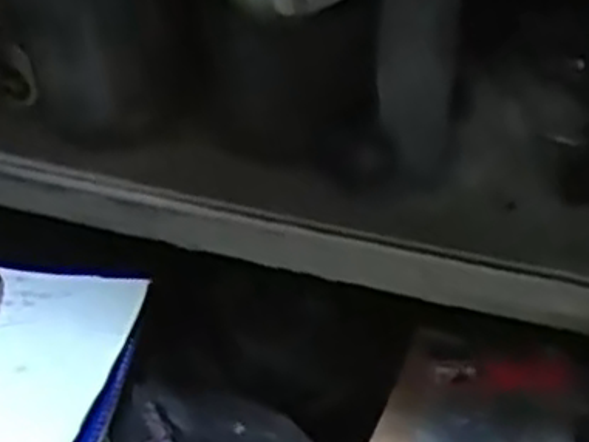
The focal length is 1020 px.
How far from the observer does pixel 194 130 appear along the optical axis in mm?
784

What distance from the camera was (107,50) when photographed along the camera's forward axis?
741 mm

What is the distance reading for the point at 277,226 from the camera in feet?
2.511

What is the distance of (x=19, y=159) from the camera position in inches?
31.36

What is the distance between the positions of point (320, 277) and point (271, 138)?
0.371ft

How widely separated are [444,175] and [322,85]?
0.113 meters

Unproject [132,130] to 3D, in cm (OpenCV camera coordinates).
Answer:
(-12.7, -7.1, 80.1)

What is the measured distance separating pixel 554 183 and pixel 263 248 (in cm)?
22.1

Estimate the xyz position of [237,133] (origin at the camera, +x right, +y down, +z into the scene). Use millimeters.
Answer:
(-44, -67, 786)

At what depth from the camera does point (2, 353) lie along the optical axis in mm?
734

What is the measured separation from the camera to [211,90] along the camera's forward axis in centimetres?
77.2

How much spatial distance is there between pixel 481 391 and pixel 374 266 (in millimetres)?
124

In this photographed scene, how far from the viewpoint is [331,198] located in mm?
799

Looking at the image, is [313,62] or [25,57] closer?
[313,62]

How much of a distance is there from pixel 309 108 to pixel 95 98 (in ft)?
0.550

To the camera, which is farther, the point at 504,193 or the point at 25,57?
the point at 25,57

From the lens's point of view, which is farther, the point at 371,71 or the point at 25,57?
the point at 25,57

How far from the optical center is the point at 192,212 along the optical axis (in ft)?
2.562

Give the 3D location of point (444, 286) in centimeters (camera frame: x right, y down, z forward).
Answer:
(10.8, 4.7, 73.9)

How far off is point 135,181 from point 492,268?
0.282 m

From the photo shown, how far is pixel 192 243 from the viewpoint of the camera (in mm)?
805
